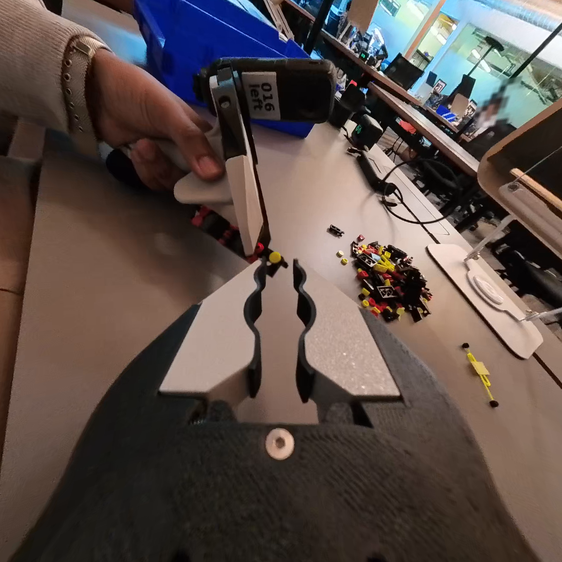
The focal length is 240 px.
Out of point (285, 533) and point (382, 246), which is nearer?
point (285, 533)

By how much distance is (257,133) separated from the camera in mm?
407

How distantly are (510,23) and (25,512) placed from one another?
7.662 meters

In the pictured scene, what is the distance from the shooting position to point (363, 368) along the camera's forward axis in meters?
0.070

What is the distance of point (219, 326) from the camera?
0.084m

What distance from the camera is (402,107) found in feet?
5.960

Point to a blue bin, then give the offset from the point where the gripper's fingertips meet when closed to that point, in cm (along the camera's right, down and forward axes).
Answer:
(197, 45), offset (-10.6, -28.5, 14.8)

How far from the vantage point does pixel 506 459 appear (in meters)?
0.223

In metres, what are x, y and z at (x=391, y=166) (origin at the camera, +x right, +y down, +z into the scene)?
(0.321, -0.331, 0.684)

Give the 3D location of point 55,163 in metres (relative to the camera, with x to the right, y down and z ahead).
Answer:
(-0.186, -0.097, 0.195)

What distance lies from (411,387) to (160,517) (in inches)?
2.48

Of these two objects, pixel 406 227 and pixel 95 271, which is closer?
pixel 95 271

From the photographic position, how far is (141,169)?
18.6 cm

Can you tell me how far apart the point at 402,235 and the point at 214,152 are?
0.373m

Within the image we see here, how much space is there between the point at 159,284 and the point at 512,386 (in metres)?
0.425

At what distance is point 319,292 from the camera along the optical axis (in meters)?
0.102

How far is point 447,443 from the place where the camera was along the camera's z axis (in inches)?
2.11

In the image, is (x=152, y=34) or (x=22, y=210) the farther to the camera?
(x=152, y=34)
